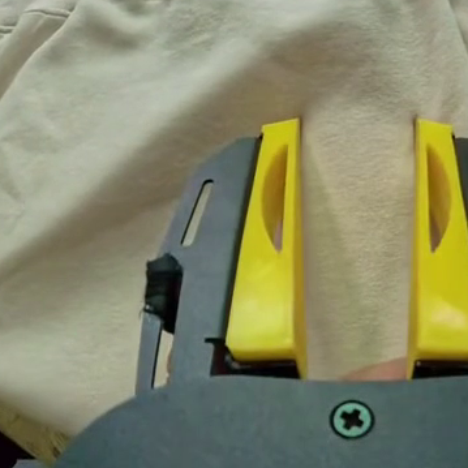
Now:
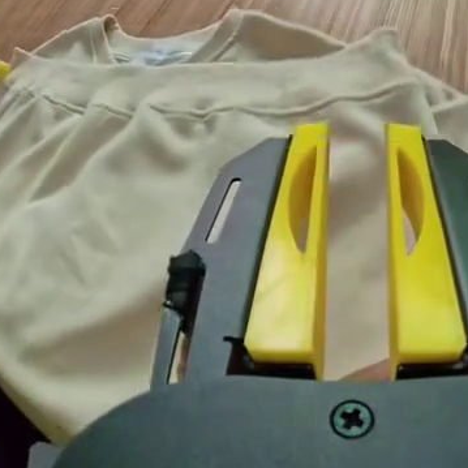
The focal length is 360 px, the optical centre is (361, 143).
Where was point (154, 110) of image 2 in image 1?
out of view
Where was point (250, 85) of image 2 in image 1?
out of view
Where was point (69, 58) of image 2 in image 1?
out of view
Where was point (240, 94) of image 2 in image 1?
out of view
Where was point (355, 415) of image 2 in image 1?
on the gripper
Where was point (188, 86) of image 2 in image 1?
out of view
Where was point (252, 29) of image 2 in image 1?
out of view
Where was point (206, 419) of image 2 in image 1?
on the gripper
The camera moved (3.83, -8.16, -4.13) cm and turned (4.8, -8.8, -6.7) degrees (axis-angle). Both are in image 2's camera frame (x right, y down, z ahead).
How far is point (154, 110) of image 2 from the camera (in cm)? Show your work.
Match in image 1: out of view, so can't triangulate
Depth by eye ≈ 30.2 cm
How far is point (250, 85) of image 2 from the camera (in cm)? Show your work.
Match in image 1: out of view, so can't triangulate
Depth by eye ≈ 31.4 cm
